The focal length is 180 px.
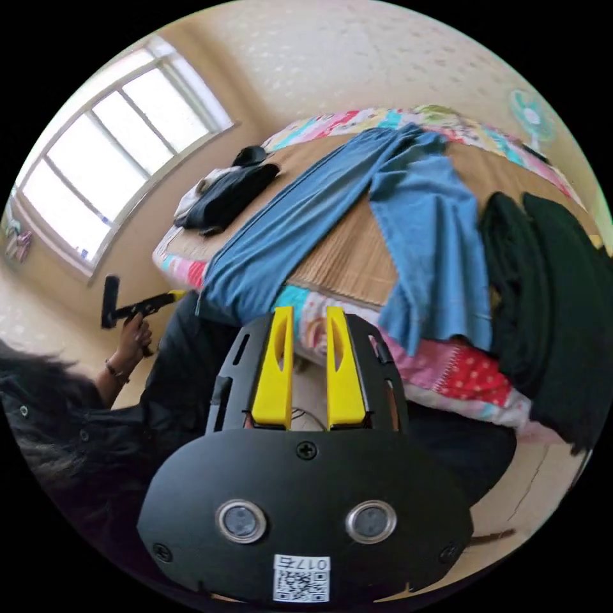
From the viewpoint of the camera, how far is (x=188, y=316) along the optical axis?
48.0 centimetres

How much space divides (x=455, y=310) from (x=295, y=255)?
29.8 cm

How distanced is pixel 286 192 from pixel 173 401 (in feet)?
2.20

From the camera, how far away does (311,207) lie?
1.361 ft

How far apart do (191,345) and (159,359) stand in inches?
4.23

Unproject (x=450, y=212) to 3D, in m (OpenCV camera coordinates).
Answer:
(0.299, -0.209, 0.267)

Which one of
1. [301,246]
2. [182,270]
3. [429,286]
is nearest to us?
[429,286]

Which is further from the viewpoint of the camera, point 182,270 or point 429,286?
point 182,270

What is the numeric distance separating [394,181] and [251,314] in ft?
1.62

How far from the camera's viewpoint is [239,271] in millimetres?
405

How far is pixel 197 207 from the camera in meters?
0.55

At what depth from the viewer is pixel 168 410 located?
0.32 metres

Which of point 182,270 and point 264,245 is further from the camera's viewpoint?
point 182,270

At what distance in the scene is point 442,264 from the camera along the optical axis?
0.799 feet

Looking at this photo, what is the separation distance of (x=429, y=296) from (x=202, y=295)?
0.51 metres

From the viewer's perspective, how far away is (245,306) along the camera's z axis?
382 millimetres

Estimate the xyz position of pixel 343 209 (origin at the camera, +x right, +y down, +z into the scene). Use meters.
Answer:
(0.086, -0.243, 0.377)

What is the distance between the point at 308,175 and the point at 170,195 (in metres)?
1.46

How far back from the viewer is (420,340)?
22.3cm

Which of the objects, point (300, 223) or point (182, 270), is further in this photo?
point (182, 270)

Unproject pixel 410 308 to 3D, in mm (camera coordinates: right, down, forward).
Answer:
(145, -7, 229)

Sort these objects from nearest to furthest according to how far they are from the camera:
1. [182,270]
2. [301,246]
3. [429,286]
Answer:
[429,286] → [301,246] → [182,270]

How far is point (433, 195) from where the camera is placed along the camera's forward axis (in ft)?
0.98
